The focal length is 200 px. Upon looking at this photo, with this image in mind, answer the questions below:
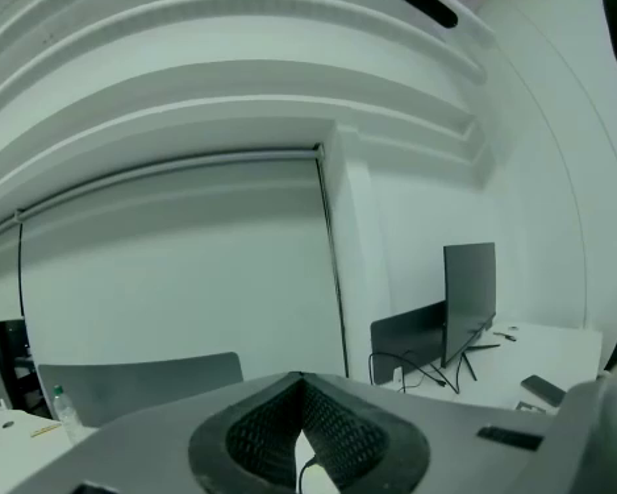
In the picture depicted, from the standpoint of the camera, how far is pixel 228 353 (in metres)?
0.473

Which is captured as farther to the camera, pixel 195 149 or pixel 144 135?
pixel 195 149

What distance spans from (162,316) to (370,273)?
83.8 centimetres

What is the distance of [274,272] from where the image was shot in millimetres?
810

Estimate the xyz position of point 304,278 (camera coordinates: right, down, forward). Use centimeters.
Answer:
(-1.7, 13.5, 83.7)

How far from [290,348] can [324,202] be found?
67.5 centimetres

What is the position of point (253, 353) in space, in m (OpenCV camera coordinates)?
(-0.229, 0.438, 0.725)

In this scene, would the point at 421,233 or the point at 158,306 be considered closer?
the point at 158,306

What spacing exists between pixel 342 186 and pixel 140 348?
1.083m

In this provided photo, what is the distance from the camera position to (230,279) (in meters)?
0.760

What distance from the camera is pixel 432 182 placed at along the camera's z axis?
0.886 metres

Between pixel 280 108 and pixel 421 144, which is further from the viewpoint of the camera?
pixel 421 144

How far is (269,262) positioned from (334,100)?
0.784 meters

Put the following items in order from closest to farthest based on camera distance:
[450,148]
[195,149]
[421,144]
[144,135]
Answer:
1. [144,135]
2. [195,149]
3. [421,144]
4. [450,148]

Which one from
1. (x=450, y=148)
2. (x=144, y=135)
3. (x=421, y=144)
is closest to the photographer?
(x=144, y=135)

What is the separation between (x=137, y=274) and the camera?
0.662 metres

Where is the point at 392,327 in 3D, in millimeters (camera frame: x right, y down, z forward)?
(291, 267, 611)

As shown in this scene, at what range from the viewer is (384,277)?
2.274 ft

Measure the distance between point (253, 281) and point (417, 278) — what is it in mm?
684

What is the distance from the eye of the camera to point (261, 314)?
0.765 metres

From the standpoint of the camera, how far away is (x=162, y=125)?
58.6cm

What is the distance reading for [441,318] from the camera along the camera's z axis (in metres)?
0.678

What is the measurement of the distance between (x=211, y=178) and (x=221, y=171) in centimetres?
5.5
